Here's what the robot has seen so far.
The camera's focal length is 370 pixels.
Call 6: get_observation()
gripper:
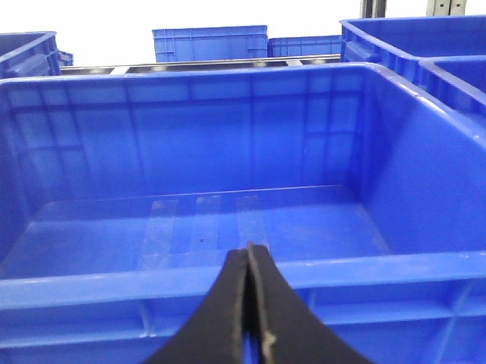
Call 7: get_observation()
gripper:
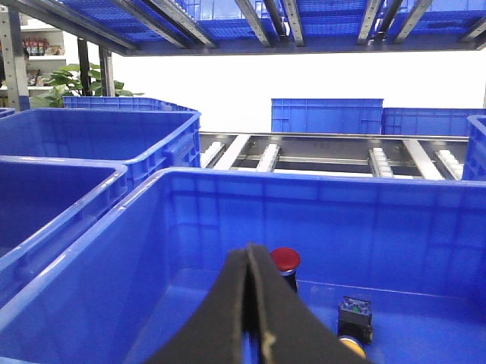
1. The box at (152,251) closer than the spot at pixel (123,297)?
No.
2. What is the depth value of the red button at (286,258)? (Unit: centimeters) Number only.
43.3
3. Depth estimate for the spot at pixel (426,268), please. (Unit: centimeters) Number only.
45.3
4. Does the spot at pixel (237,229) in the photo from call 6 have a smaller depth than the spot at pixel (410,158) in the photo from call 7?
Yes.
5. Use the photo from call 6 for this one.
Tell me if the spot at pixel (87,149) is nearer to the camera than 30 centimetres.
No.
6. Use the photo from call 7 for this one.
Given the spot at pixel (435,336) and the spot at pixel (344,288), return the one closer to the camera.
spot at pixel (435,336)
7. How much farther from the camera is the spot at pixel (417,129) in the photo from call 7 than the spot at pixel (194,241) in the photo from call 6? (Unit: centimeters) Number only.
84.0
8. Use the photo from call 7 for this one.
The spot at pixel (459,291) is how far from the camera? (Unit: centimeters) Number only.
45.5
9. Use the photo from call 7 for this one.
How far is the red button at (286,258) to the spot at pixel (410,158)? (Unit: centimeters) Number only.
61.1
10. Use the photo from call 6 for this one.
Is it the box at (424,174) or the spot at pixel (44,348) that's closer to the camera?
spot at pixel (44,348)
